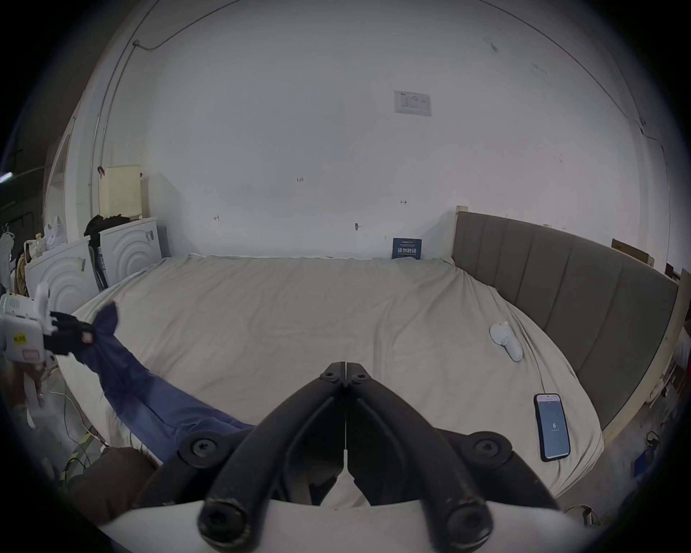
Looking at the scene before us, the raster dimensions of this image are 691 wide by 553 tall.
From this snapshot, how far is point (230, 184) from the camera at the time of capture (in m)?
1.15

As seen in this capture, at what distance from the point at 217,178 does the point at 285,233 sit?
0.67 m

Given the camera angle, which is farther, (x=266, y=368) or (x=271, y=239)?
(x=271, y=239)

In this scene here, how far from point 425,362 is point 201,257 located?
4.639 feet

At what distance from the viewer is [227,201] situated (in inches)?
46.93

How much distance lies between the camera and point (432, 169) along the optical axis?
1.03m

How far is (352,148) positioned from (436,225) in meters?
0.68

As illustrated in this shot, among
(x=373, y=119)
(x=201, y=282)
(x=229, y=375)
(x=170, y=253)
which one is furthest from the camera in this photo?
(x=170, y=253)

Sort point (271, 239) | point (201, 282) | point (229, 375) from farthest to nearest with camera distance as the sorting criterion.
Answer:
point (271, 239)
point (201, 282)
point (229, 375)

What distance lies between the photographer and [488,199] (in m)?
1.04

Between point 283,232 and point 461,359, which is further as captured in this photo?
point 283,232

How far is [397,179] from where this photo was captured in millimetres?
1074

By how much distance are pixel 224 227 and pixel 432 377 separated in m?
1.48

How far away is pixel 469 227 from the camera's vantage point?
2.865ft

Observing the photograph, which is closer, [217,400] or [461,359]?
[217,400]

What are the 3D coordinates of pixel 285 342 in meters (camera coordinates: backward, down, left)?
(-0.459, 0.157, 0.142)

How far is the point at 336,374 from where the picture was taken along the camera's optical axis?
9.6 cm

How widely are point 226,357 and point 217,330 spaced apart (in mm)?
121

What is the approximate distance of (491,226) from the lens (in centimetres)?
67.7

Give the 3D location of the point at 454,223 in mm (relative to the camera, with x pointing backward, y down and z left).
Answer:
(-1126, -329, -671)

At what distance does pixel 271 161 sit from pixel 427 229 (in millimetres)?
1046

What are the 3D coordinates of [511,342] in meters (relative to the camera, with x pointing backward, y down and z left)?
(-0.377, 0.161, -0.407)

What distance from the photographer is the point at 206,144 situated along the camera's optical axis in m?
1.04
